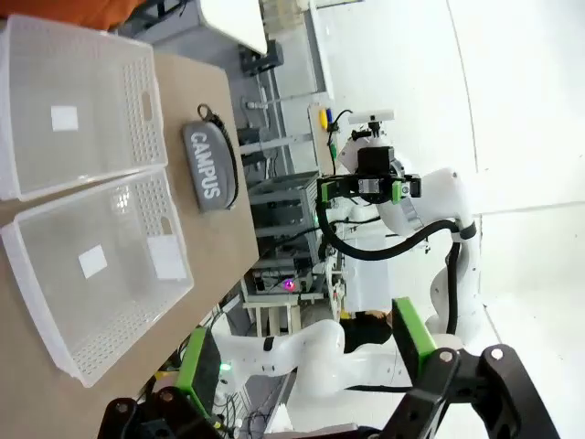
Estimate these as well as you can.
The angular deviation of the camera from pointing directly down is 73 degrees.
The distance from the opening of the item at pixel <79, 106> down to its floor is 7.1 cm.
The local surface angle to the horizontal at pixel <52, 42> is 79 degrees.
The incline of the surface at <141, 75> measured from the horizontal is 84 degrees.
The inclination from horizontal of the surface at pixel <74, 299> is 1 degree.
